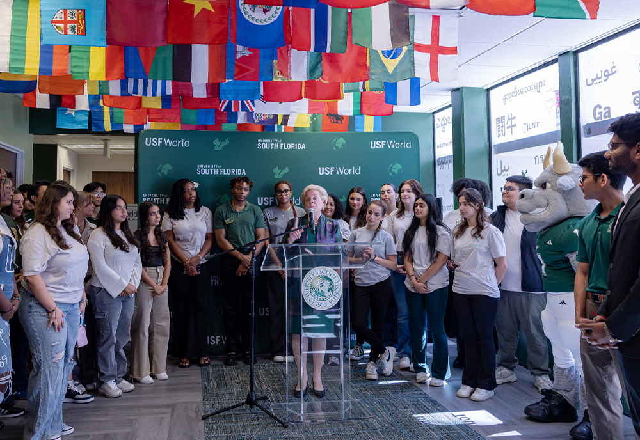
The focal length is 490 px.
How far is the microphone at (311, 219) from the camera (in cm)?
407.4
